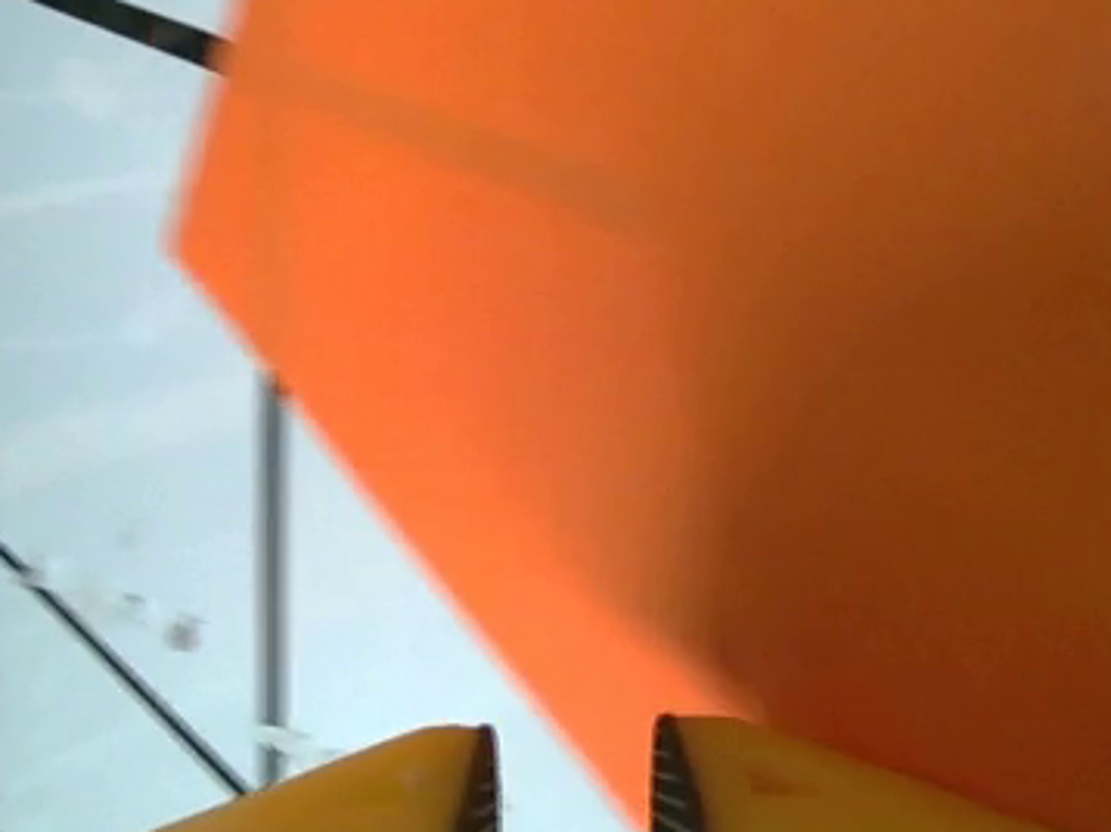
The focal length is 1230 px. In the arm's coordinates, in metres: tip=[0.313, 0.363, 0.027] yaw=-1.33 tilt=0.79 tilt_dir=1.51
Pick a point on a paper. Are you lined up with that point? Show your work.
Paper: at (895, 131)
Going straight down, the gripper lands at: (689, 713)
Error right in the picture ≈ 0.017 m
Error up in the picture ≈ 0.049 m
Picture right, in the arm's axes = (cos(yaw), sin(yaw)) = (cos(-1.33), sin(-1.33)) = (0.238, -0.971)
Picture up, in the arm's axes = (-sin(yaw), cos(yaw)) = (0.971, 0.238)
Move = error right · picture right + error up · picture up = 0.017 · (0.238, -0.971) + 0.049 · (0.971, 0.238) = (0.052, -0.005) m
Target = tip + move = (0.313, 0.363) + (0.052, -0.005) = (0.365, 0.358) m
Distance to move = √(0.052² + (-0.005)²) = 0.052 m
Lined up (within 0.02 m)? 0.052 ≥ 0.02, so no
